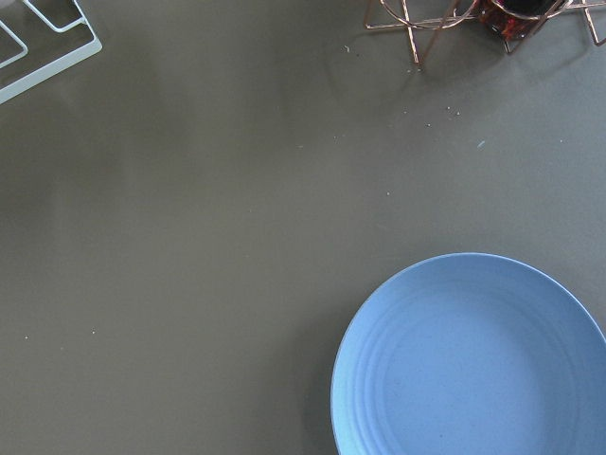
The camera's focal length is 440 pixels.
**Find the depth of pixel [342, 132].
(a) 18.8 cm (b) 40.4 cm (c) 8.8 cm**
(b) 40.4 cm

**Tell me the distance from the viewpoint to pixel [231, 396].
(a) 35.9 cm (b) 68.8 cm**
(a) 35.9 cm

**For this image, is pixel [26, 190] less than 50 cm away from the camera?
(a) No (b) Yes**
(b) Yes

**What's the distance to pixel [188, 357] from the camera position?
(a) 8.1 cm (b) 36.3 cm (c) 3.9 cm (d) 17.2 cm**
(b) 36.3 cm

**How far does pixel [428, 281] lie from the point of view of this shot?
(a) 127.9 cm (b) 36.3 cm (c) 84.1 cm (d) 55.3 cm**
(b) 36.3 cm

